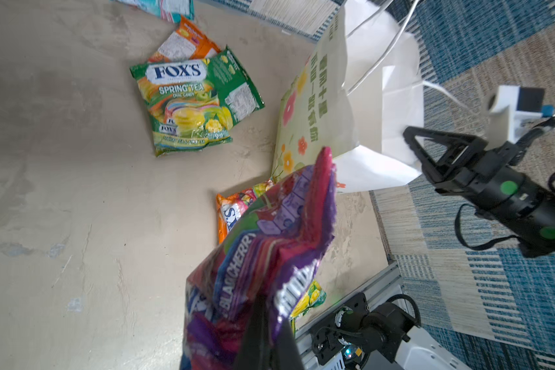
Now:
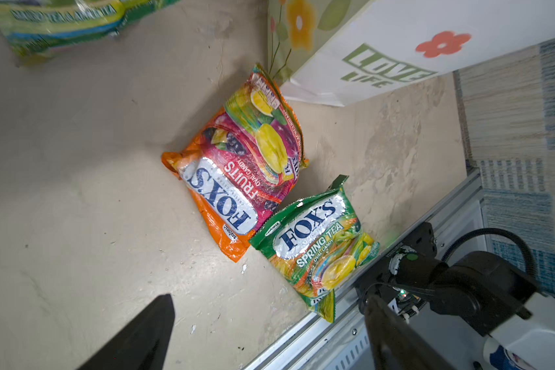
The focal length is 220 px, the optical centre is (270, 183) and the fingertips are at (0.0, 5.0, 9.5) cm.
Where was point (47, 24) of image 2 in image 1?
[175, 143]
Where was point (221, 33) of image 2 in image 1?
[244, 155]
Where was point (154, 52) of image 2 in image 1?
[211, 159]
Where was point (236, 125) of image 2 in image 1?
[255, 197]
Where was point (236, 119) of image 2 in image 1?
[256, 194]
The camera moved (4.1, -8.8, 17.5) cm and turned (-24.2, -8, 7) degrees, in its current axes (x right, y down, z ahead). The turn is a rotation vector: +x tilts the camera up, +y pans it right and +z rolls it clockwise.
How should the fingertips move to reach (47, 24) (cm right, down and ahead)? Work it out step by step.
Same point in image 1: (175, 143)
Lens distortion: small
Without the rotation = (175, 143) rotated by (24.2, 8, -7) degrees = (186, 50)
Parallax in x = 186 - 47 = 139 px
Pixels from centre = 186 - 270 = -84 px
Depth = (focal length · move right - pixels from centre · move ahead) / parallax = (220 · 4.1 - (-84) · 17.5) / 139 = (902 - (-1470)) / 139 = 2372 / 139 = 17.1 cm
Right of the camera ≈ -17.4 cm
Down from the camera ≈ -11.7 cm
Offset = (right, down, depth) - fingertips = (-17.4, -11.7, 17.1) - (0.0, 5.0, 9.5) = (-17.4, -16.7, 7.6) cm
Between the fingers? no
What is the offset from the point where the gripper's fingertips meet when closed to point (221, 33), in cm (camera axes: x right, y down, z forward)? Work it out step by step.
Same point in image 1: (244, 155)
Lens distortion: small
Without the rotation = (244, 155) rotated by (24.2, 8, -7) degrees = (264, 51)
Parallax in x = 264 - 221 = 43 px
Pixels from centre = 264 - 270 = -6 px
Depth = (focal length · move right - pixels from centre · move ahead) / parallax = (220 · 4.1 - (-6) · 17.5) / 43 = (902 - (-105)) / 43 = 1007 / 43 = 23.4 cm
Right of the camera ≈ -5.2 cm
Down from the camera ≈ -15.0 cm
Offset = (right, down, depth) - fingertips = (-5.2, -15.0, 23.4) - (0.0, 5.0, 9.5) = (-5.2, -20.0, 13.9) cm
Between the fingers? no
